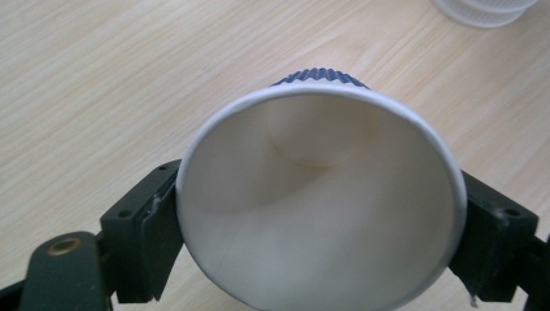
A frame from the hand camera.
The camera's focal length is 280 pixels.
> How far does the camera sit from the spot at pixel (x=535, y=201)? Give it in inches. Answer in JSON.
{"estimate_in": 7.1}
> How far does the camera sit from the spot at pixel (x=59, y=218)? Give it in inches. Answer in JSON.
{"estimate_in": 6.8}
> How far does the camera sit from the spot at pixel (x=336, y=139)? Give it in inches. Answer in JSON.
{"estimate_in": 5.3}
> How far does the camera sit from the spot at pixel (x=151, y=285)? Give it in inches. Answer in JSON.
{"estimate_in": 2.6}
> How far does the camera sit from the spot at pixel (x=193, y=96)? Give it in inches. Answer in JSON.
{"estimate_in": 7.6}
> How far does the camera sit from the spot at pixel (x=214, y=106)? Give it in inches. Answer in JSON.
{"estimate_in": 7.6}
